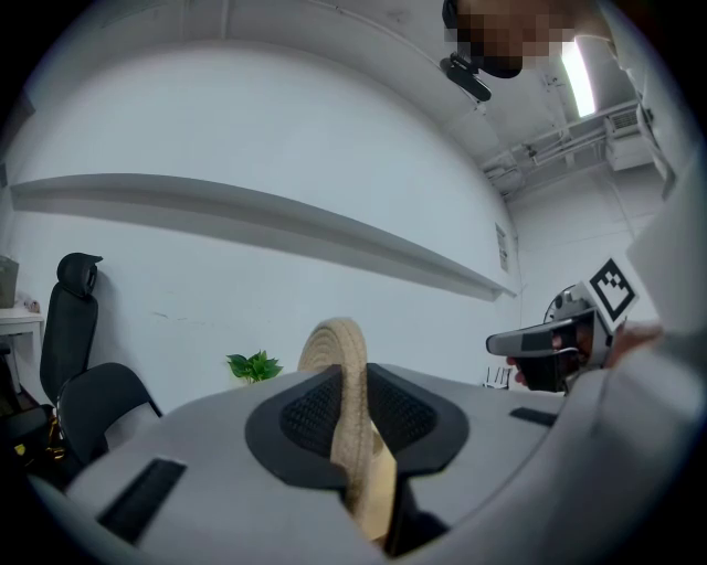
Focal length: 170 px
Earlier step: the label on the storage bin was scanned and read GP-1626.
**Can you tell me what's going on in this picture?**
A dark gripper holds a tan, woven-looking item in a white-walled room with black chairs and a green plant, while a person at the right holds another device.

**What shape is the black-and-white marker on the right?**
A tilted square

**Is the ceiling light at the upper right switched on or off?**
Switched on

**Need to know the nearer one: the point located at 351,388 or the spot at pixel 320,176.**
the point located at 351,388

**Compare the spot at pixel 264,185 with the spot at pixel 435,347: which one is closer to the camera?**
the spot at pixel 264,185

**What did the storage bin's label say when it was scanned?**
The storage bin's label read GP-1626.

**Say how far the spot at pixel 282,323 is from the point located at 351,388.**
63.9 cm

